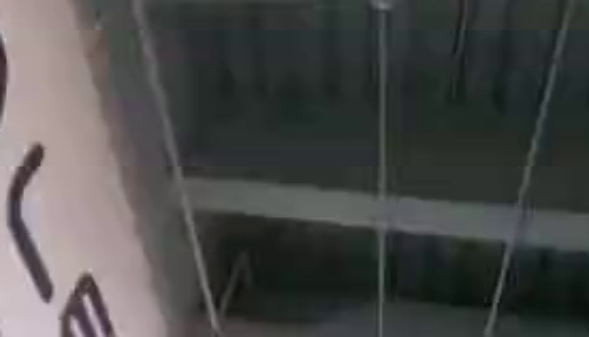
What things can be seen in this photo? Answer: There is a pale surface with dark markings, some thin pale rods or cables, and a grey bar in front of a dark background.
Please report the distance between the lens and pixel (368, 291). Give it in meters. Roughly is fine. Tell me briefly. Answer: Close to 1.9 m.
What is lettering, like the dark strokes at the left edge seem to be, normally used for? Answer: Lettering is normally used to give people written information.
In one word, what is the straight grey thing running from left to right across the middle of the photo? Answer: Bar
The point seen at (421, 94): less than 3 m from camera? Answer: Yes
